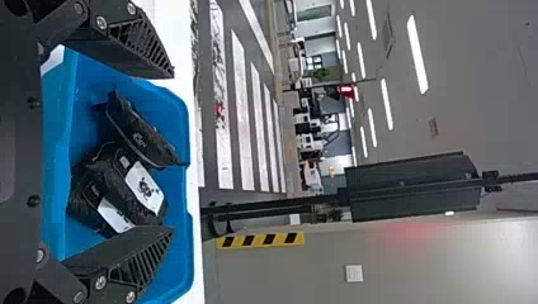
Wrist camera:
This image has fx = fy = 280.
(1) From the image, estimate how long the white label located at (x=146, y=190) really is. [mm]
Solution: 67 mm
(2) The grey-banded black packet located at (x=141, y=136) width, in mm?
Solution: 44 mm
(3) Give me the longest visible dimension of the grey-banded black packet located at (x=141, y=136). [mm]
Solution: 117 mm
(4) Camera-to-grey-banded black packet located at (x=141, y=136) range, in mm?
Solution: 368 mm
